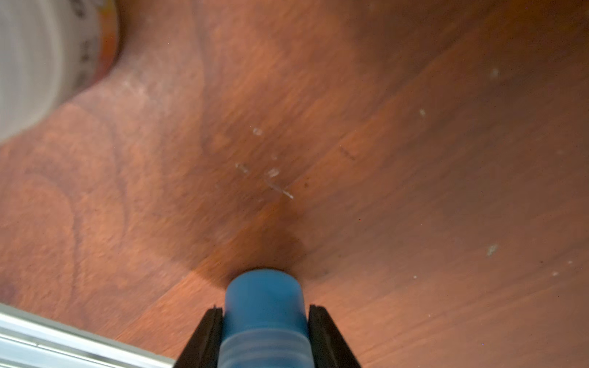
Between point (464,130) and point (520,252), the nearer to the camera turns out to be point (464,130).
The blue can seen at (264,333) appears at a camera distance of 8 cm.
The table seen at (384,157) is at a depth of 8 cm.
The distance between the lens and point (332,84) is 6 cm.
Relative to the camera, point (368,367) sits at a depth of 17 cm.
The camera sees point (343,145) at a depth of 7 cm.
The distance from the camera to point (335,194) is 8 cm.
